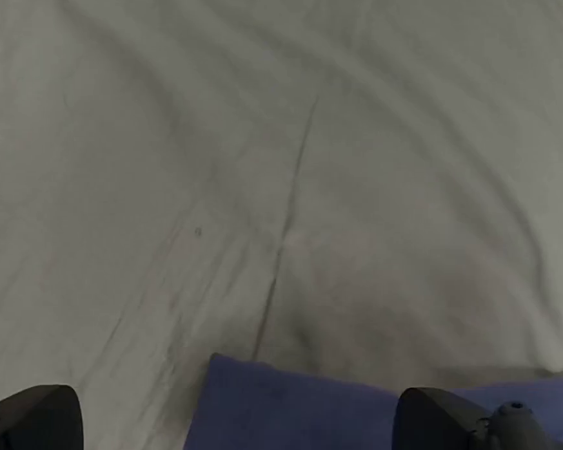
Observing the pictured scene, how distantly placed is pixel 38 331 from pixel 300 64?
0.711 ft

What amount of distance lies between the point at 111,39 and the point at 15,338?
8.17 inches

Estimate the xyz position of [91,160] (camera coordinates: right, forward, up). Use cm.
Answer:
(-9.7, 17.0, 3.4)

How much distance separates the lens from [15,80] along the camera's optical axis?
0.192 metres

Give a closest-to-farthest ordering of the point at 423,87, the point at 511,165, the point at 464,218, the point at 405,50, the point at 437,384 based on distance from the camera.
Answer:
the point at 437,384 < the point at 464,218 < the point at 511,165 < the point at 423,87 < the point at 405,50

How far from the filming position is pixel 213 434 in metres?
0.120

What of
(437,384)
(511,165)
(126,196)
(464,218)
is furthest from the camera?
(511,165)

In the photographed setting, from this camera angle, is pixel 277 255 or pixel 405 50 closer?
pixel 277 255

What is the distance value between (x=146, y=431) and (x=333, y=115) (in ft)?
0.612

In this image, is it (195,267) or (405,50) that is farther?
(405,50)

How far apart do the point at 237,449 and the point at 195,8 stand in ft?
0.952

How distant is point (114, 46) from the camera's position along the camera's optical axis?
21.7 cm

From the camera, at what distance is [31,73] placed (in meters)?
0.197

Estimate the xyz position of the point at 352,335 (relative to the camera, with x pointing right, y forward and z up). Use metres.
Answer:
(0.030, 0.148, -0.046)

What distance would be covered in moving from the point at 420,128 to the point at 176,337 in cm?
18.4

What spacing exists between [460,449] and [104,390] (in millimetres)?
123

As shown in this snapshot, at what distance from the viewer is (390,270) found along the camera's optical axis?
0.165m

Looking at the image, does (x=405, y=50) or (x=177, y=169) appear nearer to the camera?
(x=177, y=169)

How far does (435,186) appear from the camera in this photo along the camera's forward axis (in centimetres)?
19.5

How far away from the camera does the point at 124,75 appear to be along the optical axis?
0.203 m

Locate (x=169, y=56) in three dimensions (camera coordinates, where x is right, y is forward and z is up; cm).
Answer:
(-7.1, 21.7, 11.2)

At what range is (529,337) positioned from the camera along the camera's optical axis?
15.9 cm

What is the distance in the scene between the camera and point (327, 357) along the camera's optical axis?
0.465ft
